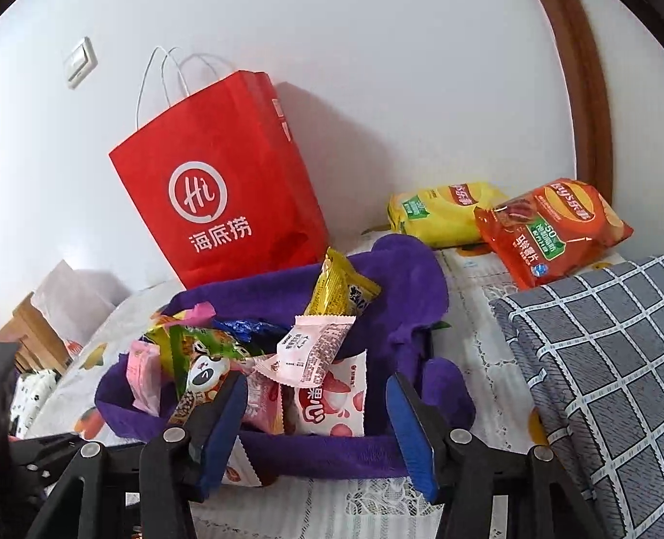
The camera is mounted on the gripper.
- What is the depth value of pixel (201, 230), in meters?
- Roughly 0.364 meters from the viewpoint.
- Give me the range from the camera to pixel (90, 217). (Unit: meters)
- I'd estimate 0.485 meters.
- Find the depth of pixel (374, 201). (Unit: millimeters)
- That's 446 millimeters.
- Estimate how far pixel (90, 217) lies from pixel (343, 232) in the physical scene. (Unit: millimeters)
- Approximately 543 millimeters.
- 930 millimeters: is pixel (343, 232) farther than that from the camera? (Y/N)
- N
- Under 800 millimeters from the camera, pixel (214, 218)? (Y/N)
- Y
